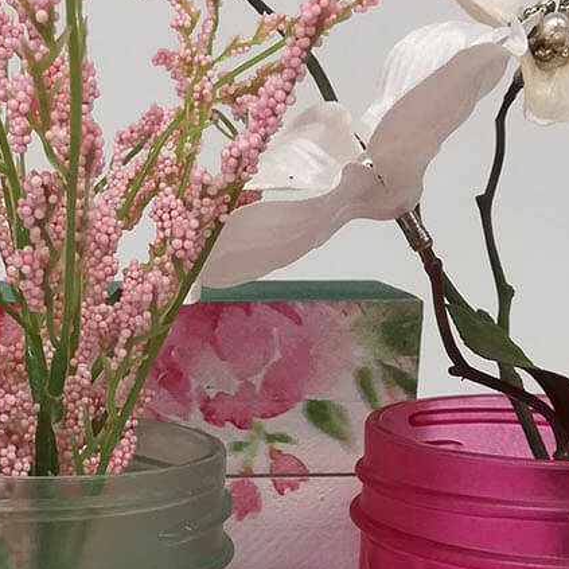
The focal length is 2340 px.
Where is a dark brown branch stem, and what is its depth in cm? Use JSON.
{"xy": [494, 253], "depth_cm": 40.3}
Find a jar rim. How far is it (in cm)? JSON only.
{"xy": [556, 486], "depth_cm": 39.9}
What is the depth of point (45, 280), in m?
0.375
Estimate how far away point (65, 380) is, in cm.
38.6
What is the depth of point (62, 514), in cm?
38.2
